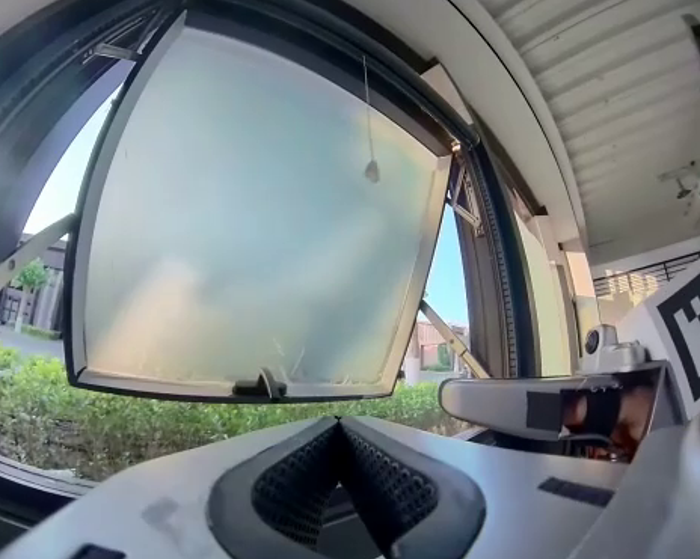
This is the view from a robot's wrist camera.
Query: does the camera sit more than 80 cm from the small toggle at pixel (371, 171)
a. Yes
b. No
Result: b
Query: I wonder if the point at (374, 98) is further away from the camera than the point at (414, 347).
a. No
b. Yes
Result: a
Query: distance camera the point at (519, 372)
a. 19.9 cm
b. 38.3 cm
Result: b
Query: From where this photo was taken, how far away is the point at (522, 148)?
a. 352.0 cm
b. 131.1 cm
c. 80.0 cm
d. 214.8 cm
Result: b
